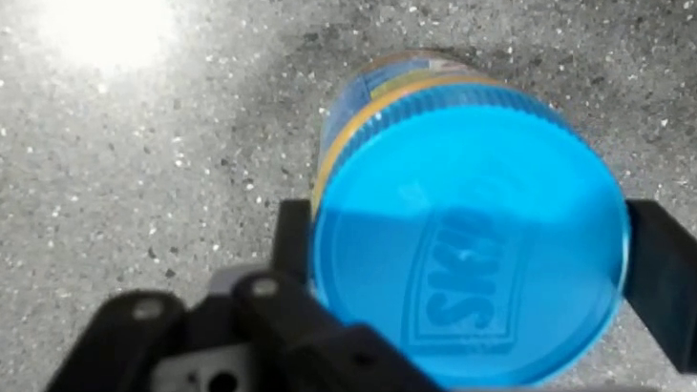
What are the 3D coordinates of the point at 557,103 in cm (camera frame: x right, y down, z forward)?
(8.4, -3.8, 28.4)

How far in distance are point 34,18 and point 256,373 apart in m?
0.208

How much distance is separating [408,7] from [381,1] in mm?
11

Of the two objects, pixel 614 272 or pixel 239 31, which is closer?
pixel 614 272

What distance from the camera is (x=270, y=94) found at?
280mm

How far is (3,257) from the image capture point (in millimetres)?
297

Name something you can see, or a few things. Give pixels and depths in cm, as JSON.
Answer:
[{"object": "blue lid", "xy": [472, 211], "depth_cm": 15.4}]

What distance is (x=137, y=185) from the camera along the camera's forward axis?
29.0 centimetres

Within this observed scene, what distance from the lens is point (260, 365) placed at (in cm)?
11.7

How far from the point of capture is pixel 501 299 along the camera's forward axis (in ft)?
0.532

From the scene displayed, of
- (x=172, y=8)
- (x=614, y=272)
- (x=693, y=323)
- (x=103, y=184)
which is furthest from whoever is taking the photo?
(x=103, y=184)

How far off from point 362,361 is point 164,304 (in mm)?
37

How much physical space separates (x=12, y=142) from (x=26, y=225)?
0.118 feet

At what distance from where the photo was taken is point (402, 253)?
0.517ft

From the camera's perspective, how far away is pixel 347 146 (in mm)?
157

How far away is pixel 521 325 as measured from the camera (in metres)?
0.165

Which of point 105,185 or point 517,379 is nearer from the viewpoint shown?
point 517,379

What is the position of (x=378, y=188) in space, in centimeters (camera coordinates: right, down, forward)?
(0.6, -0.2, 15.2)
